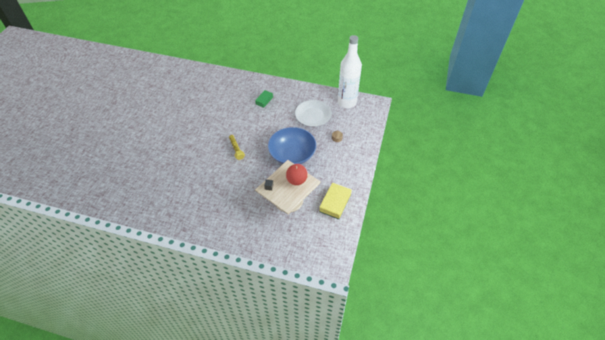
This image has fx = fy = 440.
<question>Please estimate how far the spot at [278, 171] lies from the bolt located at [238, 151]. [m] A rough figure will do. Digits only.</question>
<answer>0.2</answer>
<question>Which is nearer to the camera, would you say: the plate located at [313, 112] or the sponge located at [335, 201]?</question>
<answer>sponge</answer>
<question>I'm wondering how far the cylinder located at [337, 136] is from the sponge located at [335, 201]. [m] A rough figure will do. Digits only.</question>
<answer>0.3</answer>
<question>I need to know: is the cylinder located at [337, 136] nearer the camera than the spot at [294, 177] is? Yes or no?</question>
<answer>no</answer>
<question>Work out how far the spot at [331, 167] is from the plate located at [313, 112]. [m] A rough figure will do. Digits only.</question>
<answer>0.3</answer>
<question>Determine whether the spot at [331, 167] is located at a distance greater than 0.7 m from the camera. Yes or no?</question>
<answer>yes</answer>
